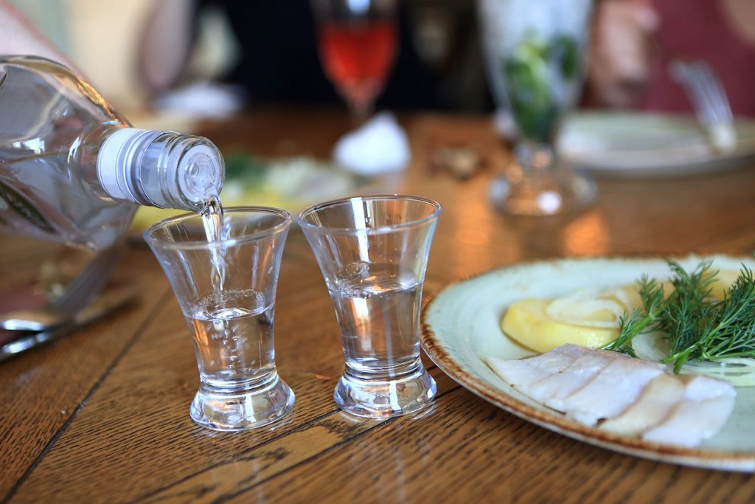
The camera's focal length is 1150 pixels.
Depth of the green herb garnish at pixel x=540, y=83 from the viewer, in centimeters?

72.3

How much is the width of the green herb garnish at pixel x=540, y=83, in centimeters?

4.5

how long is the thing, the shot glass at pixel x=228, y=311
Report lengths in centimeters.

9.2

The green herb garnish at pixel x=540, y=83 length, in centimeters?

6.5

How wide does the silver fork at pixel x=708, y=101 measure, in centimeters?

2.6

